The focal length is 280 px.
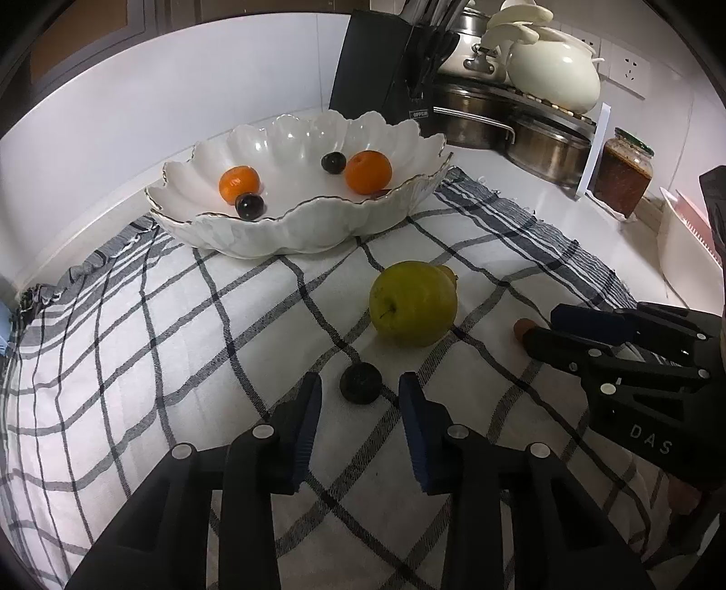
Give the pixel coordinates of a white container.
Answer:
[685,254]

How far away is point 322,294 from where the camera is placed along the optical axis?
18.8 centimetres

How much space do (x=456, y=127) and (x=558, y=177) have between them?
192 mm

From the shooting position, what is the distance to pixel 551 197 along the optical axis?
1.013 feet

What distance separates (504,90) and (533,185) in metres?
0.16

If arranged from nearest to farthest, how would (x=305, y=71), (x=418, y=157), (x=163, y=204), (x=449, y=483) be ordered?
(x=449, y=483)
(x=163, y=204)
(x=418, y=157)
(x=305, y=71)

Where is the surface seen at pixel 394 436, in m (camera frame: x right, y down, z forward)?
(0.017, 0.064, 0.128)

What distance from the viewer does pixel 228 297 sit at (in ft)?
0.62

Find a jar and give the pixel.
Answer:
(623, 177)

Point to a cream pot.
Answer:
[554, 73]

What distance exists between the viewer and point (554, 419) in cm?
12.5

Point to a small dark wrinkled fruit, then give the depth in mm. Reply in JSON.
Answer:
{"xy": [360, 382], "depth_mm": 136}

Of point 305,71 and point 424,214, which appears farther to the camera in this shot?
point 305,71

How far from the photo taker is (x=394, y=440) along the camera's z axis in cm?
12.6

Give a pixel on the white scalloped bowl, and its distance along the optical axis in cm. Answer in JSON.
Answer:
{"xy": [291, 236], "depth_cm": 15.7}

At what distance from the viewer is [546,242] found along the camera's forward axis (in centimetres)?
22.7

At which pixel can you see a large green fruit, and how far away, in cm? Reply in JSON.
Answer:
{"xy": [413, 303], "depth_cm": 13.4}

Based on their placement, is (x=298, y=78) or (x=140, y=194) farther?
(x=298, y=78)

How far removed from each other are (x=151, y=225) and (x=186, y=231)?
0.19 meters

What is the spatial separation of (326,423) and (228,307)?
0.11 m

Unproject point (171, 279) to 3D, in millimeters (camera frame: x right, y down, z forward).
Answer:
(-164, -25, 203)

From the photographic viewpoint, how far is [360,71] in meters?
0.27

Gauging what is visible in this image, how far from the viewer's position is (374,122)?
0.29m
